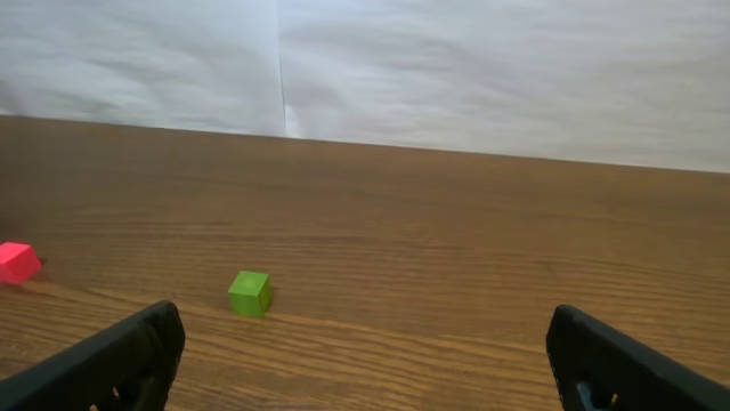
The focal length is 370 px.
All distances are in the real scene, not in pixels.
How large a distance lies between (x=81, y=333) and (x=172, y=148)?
1.245 feet

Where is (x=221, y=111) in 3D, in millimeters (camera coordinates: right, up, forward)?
(-249, 173, 656)

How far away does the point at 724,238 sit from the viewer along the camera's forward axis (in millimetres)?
430

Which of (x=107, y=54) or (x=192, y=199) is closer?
(x=192, y=199)

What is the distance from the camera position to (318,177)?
0.535 m

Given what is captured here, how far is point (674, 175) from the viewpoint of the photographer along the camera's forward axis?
56.3 cm

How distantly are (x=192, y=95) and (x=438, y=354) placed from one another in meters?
0.593

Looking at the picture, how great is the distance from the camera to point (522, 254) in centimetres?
39.7

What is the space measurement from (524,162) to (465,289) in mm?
321

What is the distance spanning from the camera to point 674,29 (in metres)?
0.493

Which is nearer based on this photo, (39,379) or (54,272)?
(39,379)

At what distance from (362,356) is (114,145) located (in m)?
0.569

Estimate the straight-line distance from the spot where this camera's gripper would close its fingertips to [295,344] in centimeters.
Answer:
21.6

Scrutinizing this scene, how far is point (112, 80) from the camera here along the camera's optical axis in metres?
0.656

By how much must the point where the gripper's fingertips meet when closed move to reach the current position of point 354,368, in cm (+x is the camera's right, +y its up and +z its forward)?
(-0.7, -8.8, 17.8)

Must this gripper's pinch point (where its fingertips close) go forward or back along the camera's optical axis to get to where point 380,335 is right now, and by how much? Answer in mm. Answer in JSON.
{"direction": "forward", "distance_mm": 204}

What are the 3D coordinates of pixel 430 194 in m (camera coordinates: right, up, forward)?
(0.090, 0.020, 0.500)

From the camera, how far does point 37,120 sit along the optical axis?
0.706 metres

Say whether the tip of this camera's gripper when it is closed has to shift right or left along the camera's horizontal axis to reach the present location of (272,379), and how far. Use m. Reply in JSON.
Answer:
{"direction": "left", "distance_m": 0.066}

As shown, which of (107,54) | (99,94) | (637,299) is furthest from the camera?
(99,94)

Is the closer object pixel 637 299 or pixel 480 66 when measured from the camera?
pixel 637 299

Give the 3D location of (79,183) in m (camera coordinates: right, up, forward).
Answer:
(-0.390, 0.036, 0.509)

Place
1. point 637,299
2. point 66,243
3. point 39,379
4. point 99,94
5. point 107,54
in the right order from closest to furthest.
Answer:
point 39,379, point 637,299, point 66,243, point 107,54, point 99,94

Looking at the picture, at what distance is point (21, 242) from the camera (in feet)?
1.302

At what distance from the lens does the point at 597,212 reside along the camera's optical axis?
1.538 feet

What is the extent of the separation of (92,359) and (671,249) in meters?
0.518

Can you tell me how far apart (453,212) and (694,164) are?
427 millimetres
